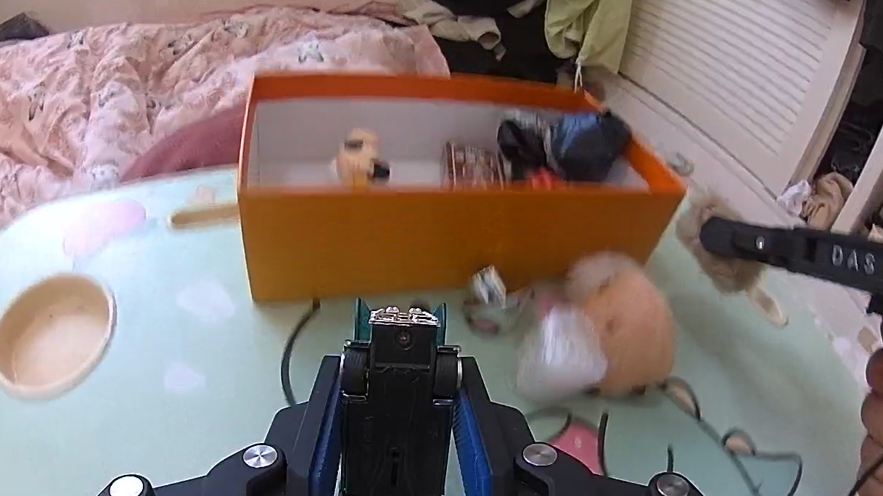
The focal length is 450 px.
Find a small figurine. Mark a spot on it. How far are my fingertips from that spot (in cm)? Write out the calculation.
Where the fingertips would meet: pixel (393, 375), depth ≈ 13.1 cm
Small figurine: pixel (358, 166), depth ≈ 26.0 cm
Ahead = object depth - fingertip depth = 26.0 - 13.1 = 12.9 cm
Right of the fingertips ≈ -2.1 cm
Down from the fingertips ≈ -8.9 cm
Straight-line distance = sqrt(ahead^2 + right^2 + down^2) = sqrt(12.9^2 + (-2.1)^2 + (-8.9)^2) = 15.8 cm
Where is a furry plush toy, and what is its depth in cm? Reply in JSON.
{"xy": [628, 310], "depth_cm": 17.9}
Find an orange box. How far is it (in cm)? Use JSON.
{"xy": [322, 238], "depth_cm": 18.9}
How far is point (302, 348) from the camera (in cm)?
19.8
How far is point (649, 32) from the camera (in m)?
0.90
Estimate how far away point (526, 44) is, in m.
1.16
